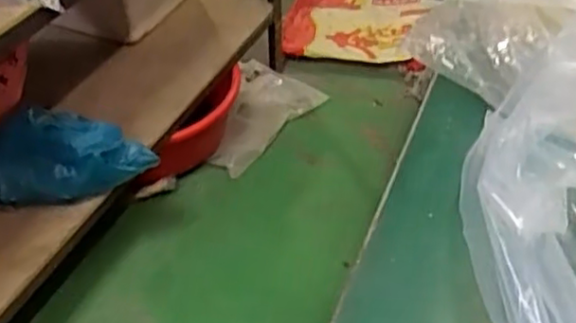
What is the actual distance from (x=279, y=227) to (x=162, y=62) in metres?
0.411

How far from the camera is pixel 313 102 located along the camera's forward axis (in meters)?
1.621

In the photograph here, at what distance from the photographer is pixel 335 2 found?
1.868 m

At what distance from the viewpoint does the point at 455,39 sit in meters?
0.527

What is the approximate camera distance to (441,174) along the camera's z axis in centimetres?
45.4

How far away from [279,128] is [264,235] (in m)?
0.294

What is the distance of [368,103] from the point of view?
65.07 inches

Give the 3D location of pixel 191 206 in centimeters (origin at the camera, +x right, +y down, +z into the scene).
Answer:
(-19.9, 9.2, 139.9)

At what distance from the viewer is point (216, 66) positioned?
1378 mm

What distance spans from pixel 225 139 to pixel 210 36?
230 millimetres

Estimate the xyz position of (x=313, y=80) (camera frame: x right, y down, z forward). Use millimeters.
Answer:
(65, -211, 1746)

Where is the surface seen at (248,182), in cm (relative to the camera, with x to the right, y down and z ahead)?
(-8.5, 4.5, 145.6)

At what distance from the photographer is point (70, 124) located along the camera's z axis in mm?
1109

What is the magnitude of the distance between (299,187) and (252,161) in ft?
0.401

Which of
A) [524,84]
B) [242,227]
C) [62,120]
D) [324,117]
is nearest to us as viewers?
[524,84]

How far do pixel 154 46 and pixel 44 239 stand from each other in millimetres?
507

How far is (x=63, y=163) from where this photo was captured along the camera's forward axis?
3.582 feet

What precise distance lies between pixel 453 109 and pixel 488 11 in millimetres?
84

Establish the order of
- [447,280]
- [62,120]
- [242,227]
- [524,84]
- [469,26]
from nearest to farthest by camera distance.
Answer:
[524,84] < [447,280] < [469,26] < [62,120] < [242,227]

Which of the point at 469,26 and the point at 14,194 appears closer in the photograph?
the point at 469,26

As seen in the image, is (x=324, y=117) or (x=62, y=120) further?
(x=324, y=117)

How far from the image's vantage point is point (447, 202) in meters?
0.439

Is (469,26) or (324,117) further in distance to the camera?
(324,117)
